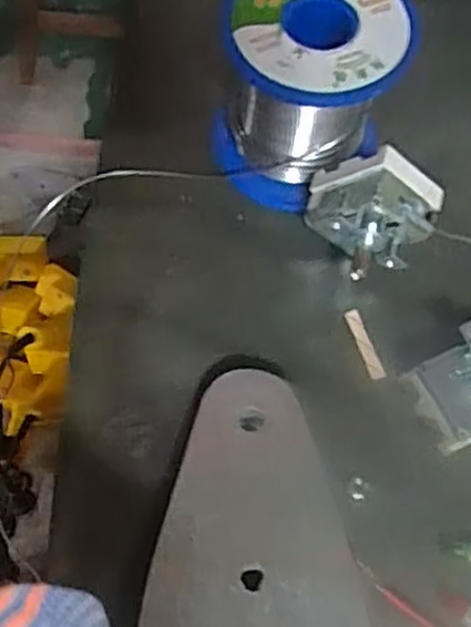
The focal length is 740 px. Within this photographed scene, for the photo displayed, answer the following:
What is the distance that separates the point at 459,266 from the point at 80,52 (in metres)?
1.176

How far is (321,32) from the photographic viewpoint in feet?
0.841

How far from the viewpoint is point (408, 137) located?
12.27 inches

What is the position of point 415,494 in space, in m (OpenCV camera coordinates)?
(0.061, 0.062, 0.254)

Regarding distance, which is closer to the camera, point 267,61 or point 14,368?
point 267,61

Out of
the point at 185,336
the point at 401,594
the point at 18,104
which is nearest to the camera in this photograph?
the point at 401,594

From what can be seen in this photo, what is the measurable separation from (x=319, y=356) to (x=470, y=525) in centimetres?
7.6

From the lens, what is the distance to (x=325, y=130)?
10.70 inches

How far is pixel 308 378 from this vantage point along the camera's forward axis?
269mm

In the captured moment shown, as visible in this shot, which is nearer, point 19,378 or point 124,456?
point 124,456

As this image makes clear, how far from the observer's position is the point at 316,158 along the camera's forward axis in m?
0.282

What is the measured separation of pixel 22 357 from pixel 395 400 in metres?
0.797

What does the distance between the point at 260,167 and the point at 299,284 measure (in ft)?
0.157

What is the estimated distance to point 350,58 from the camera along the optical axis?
0.817 ft

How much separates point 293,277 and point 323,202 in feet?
0.099

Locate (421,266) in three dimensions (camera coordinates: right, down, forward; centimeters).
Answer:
(7.1, -1.8, 28.8)

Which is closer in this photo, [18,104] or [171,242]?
[171,242]

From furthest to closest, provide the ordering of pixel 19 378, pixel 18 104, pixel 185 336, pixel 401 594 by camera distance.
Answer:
pixel 18 104, pixel 19 378, pixel 185 336, pixel 401 594

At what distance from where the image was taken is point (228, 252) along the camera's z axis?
288mm

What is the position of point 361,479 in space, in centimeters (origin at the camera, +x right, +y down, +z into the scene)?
(4.3, 5.6, 25.3)

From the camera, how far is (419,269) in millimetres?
288

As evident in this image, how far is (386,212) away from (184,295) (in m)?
0.078

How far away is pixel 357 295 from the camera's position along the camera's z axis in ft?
0.931
